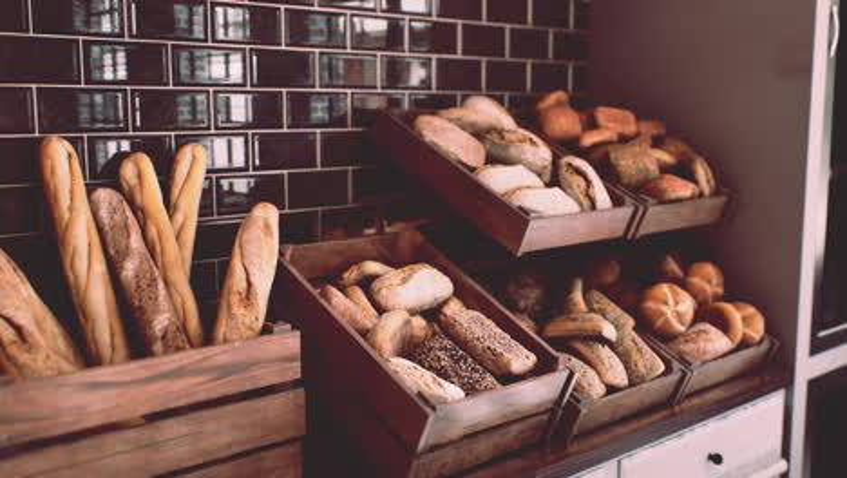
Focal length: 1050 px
To grasp the crusty bread loaf at (82,254), the gripper must open about 6 centimeters.
Measured along its longest side, the dark brown glazed tile at (82,109) is about 15 centimeters.
The actual distance between the wooden crate at (489,201) and the wooden tray of bread at (504,176) is close to 8 centimeters.
The camera is separated from the wooden crate at (489,201) by 187 centimeters.
